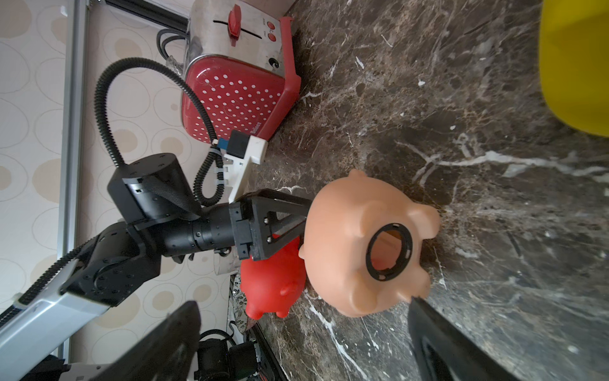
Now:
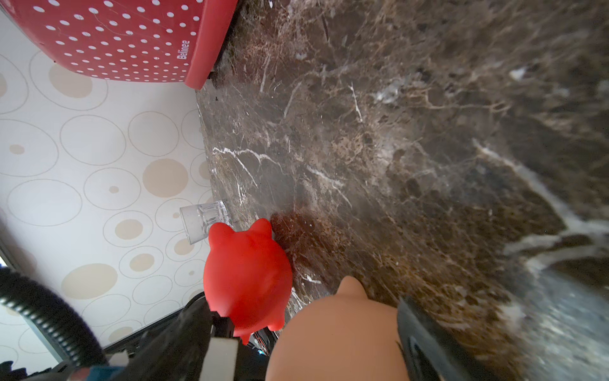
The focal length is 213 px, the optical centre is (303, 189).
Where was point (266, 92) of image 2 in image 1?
[302, 147]
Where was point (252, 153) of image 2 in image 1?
[286, 188]
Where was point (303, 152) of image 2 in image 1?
[321, 173]
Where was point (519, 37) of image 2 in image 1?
[400, 104]
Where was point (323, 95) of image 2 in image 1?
[334, 139]
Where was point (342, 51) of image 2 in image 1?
[343, 119]
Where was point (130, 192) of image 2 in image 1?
hidden
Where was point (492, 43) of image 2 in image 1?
[394, 106]
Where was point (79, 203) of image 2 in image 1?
hidden
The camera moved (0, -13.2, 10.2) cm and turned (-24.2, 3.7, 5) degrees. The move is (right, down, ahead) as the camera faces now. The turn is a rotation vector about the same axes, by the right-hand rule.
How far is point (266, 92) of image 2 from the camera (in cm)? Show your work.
Match in image 1: (302, 147)
Lens distortion: small, but non-square pixels can throw off triangulation
Depth by eye ≈ 23.4 cm
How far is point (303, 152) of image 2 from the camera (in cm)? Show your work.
Match in image 1: (321, 173)
Lens distortion: small
Without the rotation = (321, 173) rotated by (24.2, -3.7, -5) degrees = (303, 73)
Parallax in y = 73 − 152 = -79 px
Pixels from centre = 73 − 189 = -116 px
Depth = (focal length × move down − pixels from centre × move ahead) ÷ parallax = (213 × (-13.2) − (-116) × 10.2) ÷ (-79) = (-2811.6 − (-1183.2)) ÷ (-79) = -1628.4 ÷ (-79) = 20.6 cm
